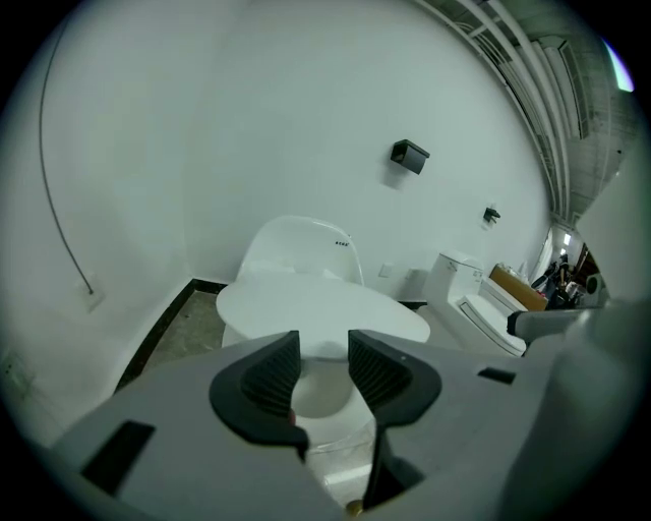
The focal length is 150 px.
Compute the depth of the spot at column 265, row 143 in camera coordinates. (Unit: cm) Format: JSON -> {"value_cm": 60.5}
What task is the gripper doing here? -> Unclear; it isn't visibly holding anything
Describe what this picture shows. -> A wide fisheye view past a gripper's two black fingers shows a round white table and a white chair near a plain white wall, with a white boxy object and some clutter to the right.
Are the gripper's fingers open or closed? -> Open
